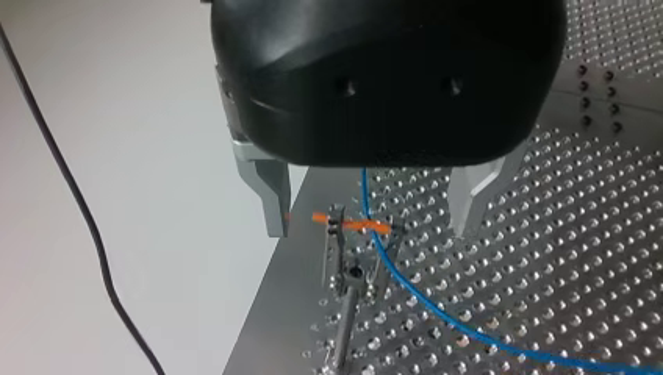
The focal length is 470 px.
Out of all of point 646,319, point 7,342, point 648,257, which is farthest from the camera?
point 648,257

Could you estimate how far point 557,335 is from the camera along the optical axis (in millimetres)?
347

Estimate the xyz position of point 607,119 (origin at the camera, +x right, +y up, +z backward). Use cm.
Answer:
(28.3, 8.7, -49.9)

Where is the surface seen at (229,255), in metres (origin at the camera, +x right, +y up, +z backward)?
(-0.085, -0.042, -0.375)

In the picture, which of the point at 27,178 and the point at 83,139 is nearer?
the point at 27,178

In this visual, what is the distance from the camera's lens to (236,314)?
0.34m

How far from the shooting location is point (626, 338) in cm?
34.9

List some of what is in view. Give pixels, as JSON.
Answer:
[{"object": "clip", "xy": [351, 225]}]

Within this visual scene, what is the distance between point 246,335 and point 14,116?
32.5 centimetres

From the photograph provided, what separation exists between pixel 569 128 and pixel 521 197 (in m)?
0.12

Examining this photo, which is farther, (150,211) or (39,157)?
(39,157)

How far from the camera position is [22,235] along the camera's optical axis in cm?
37.3

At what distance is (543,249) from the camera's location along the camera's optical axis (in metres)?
0.39

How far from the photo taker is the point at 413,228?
0.40m

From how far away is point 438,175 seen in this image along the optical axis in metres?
0.44

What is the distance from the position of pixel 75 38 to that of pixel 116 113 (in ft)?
0.47

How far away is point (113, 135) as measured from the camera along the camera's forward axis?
0.45m

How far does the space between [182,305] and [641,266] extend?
36.4 cm
